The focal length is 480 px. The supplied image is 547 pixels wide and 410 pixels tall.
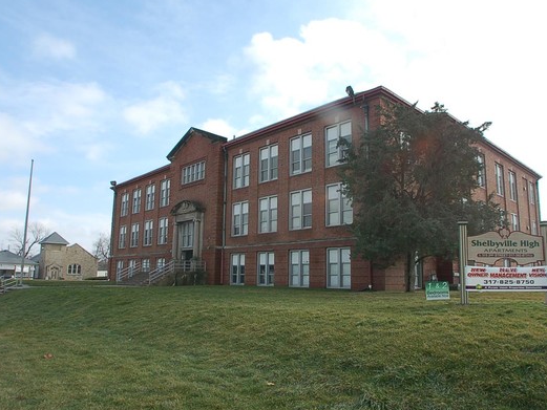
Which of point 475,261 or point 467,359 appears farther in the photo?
point 475,261

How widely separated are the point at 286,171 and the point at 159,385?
23.3 metres

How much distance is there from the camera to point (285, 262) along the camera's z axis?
1161 inches

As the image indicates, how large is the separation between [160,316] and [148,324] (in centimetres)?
73

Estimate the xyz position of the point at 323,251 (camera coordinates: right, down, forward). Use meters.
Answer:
(2.82, 2.58, 26.97)

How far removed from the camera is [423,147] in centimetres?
1946

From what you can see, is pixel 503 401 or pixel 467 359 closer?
pixel 503 401

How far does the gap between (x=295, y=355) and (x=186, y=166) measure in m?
33.1

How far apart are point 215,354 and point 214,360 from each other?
1.21ft

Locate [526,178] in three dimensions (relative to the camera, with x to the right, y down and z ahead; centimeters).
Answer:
(2332, -242, 4352)

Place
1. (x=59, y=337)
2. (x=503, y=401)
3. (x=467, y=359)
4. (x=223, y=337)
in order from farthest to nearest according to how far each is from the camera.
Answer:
(x=59, y=337) > (x=223, y=337) > (x=467, y=359) > (x=503, y=401)

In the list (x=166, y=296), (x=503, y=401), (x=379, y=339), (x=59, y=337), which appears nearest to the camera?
(x=503, y=401)

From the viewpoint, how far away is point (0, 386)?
8065 millimetres

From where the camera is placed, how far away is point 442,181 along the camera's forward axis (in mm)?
18978

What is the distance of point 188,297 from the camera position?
18371 mm

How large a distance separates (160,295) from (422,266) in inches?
576

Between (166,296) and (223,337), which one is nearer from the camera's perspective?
(223,337)

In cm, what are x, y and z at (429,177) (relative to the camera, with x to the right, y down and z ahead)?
(629, -110, 1917)

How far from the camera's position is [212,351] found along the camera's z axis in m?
9.85

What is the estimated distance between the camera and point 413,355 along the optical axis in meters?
7.37

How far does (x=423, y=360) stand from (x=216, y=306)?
802cm

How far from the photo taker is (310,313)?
449 inches

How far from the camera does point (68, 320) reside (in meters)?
17.1
